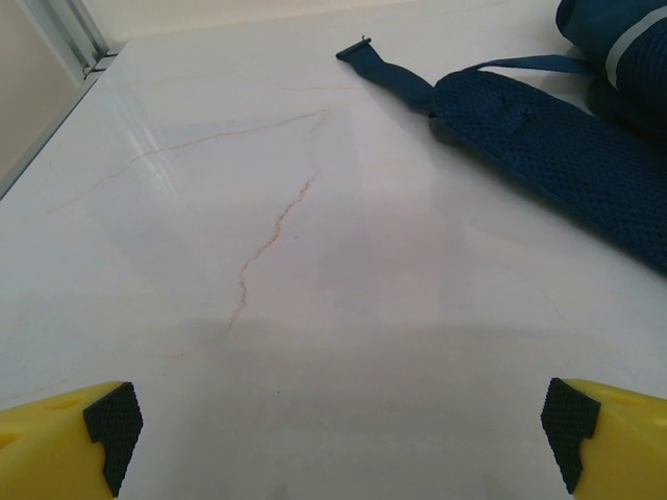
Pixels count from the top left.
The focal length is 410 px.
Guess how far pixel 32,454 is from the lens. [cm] Approx. 6.4cm
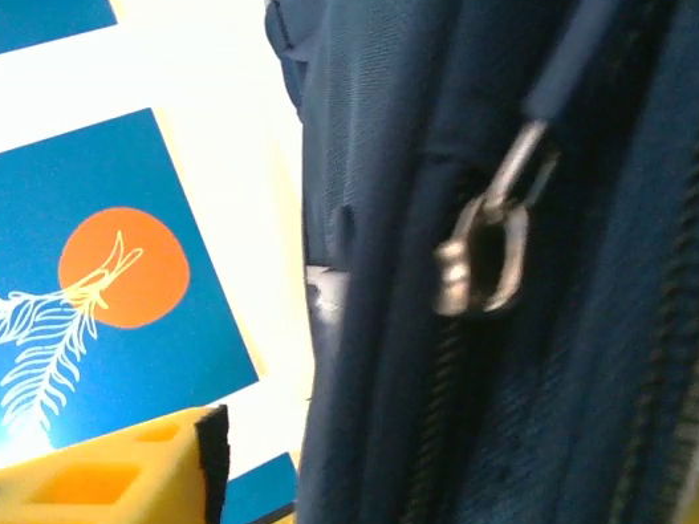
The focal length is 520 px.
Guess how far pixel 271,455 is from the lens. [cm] Approx. 78.9cm
